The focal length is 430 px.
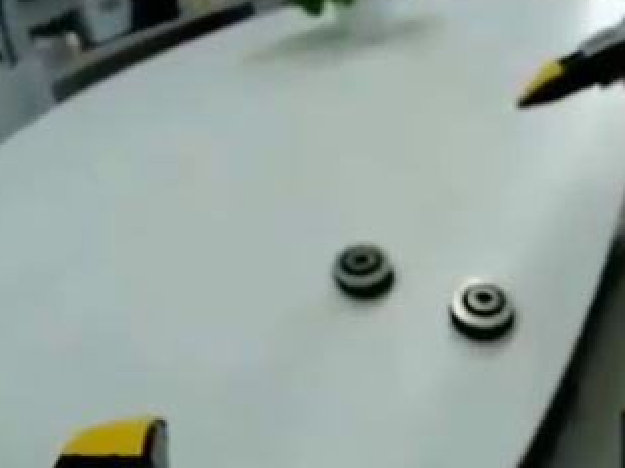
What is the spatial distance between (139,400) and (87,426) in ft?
0.162

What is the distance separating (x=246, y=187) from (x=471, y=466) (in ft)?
1.145

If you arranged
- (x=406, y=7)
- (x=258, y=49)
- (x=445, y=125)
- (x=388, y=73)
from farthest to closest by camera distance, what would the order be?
(x=406, y=7) > (x=258, y=49) > (x=388, y=73) > (x=445, y=125)

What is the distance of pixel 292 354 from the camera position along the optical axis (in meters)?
0.282

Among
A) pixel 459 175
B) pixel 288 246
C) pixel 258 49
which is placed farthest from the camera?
pixel 258 49

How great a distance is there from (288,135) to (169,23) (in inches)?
77.78

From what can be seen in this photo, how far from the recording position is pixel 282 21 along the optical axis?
1.177m

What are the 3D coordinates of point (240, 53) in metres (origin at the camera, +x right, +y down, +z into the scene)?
(-0.182, -0.420, 0.938)

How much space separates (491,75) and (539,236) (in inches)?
15.38

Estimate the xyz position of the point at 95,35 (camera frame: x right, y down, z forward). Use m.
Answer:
(-1.239, -1.056, 1.959)

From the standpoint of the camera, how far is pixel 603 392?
221 mm

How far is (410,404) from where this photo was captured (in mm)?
236

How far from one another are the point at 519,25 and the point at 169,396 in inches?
40.22

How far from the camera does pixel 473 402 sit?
227 millimetres

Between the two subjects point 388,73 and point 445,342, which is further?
point 388,73

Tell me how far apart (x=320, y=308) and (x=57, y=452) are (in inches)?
9.22

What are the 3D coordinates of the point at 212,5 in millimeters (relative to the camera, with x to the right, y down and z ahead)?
(-644, -1333, 2236)

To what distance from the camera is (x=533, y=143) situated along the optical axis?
16.84 inches

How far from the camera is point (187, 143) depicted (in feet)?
1.903

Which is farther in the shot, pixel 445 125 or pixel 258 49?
pixel 258 49

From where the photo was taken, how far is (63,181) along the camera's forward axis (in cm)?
58.4

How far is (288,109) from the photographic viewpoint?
1.982ft

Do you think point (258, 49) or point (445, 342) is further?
point (258, 49)
